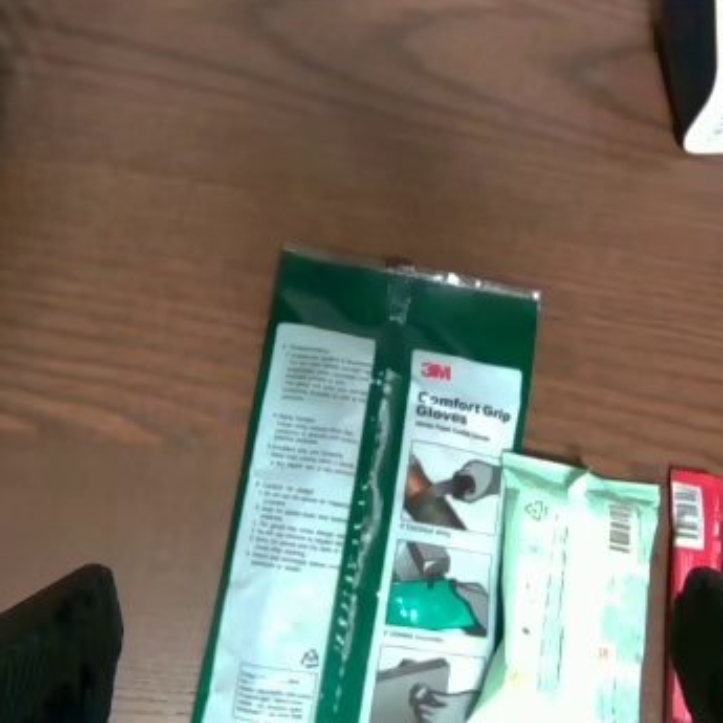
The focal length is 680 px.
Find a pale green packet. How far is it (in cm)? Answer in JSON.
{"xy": [579, 522], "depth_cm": 32.8}
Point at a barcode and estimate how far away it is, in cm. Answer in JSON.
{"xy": [686, 491], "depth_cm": 35.5}
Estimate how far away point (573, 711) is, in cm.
30.3
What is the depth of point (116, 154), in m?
0.364
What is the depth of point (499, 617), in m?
0.319
